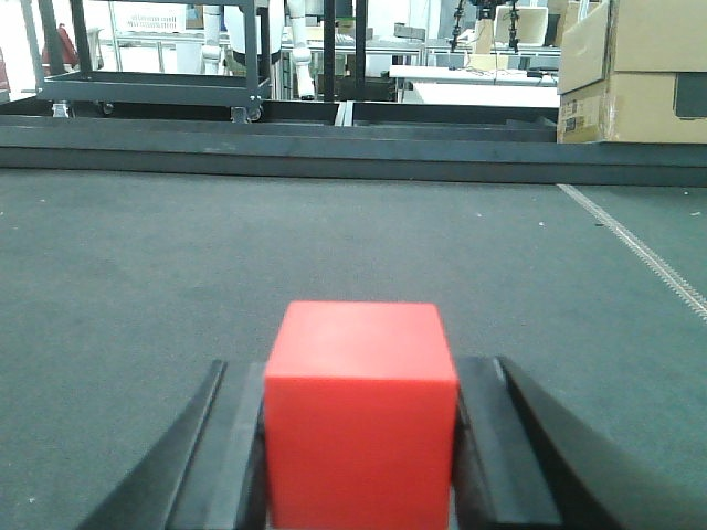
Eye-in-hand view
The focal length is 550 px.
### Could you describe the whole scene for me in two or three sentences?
A gripper with dark fingers is in the foreground, with a red block between them, above a dark grey-green surface with a light line on the right. Beyond the surface's raised black edge is a bright workspace with white tables, a black metal frame and white robot-like arms. Cardboard boxes are stacked at the upper right.

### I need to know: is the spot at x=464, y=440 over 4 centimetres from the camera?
yep

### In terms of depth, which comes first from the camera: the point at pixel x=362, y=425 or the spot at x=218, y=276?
the point at pixel x=362, y=425

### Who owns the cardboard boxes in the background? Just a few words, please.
Can't tell from the photo.

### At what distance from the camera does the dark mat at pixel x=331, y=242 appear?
roughly 74.9 centimetres

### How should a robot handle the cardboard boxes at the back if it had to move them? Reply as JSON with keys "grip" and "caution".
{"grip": "Support one box at a time from beneath or hold it by opposite sides, starting with the top one", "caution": "Lift slowly, since the contents and weight are unknown, and avoid crushing the cardboard"}

